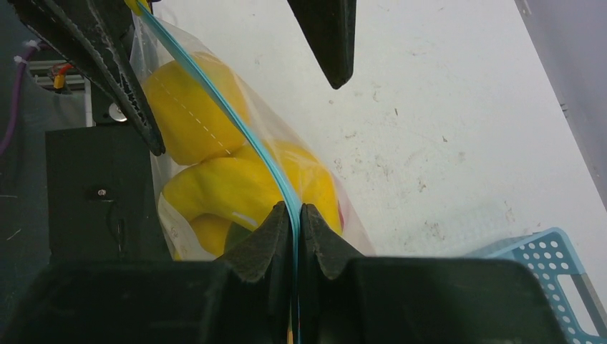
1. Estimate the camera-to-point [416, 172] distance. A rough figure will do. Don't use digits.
forty-eight centimetres
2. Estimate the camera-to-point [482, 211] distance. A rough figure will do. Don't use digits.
forty-eight centimetres
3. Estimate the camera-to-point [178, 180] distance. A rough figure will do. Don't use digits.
eighteen centimetres
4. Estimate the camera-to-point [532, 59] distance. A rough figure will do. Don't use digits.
sixty-one centimetres
